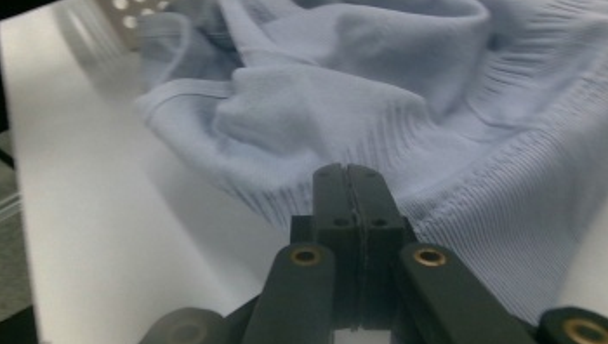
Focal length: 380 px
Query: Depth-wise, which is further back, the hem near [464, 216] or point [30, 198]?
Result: Point [30, 198]
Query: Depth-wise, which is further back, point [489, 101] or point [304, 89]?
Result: Point [489, 101]
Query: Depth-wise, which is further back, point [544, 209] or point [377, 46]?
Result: Point [377, 46]
